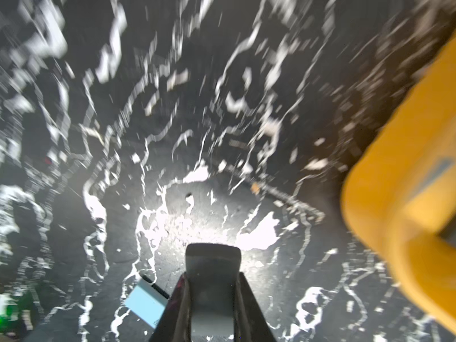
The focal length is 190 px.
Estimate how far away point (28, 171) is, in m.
0.176
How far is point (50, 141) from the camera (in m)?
0.171
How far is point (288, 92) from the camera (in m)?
0.153
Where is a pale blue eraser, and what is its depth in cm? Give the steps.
Pixel: (145, 302)
Opposite edges: (137, 315), (156, 291)
Size in the image = sqrt((156 - 137)**2 + (315 - 291)**2) = 31 px
Actual size ~ 2.8 cm
Depth = focal length * actual size / size in the image = 190 * 2.8 / 31 = 17.2 cm
